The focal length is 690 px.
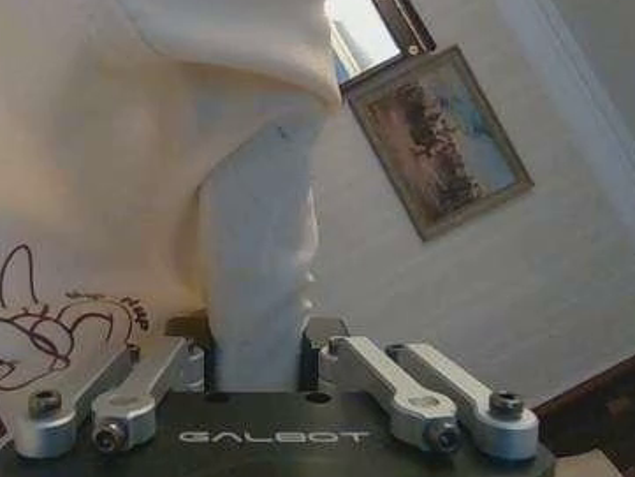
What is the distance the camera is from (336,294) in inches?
141.15

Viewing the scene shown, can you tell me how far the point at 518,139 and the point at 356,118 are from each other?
2.678 ft

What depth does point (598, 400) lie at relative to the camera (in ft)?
11.687

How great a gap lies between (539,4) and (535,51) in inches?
9.48

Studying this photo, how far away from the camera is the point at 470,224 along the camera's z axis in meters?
3.613

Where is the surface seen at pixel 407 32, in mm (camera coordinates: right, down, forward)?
(449, -1042, 3497)

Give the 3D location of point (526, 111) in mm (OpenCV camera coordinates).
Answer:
(1041, -645, 3602)

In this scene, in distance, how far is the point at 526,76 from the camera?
359.2cm

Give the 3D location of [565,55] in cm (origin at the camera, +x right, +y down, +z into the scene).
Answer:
(123.8, -92.8, 360.0)

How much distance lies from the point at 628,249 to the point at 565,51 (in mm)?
1030

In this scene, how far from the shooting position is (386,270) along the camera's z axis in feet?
11.797

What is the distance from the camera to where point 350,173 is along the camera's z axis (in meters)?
3.557

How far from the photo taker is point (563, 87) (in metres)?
3.608

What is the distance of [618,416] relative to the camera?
353.6 centimetres

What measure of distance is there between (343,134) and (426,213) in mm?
576

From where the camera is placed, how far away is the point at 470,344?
3643 mm

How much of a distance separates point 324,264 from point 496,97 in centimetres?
121.7

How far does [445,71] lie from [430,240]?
2.816 ft
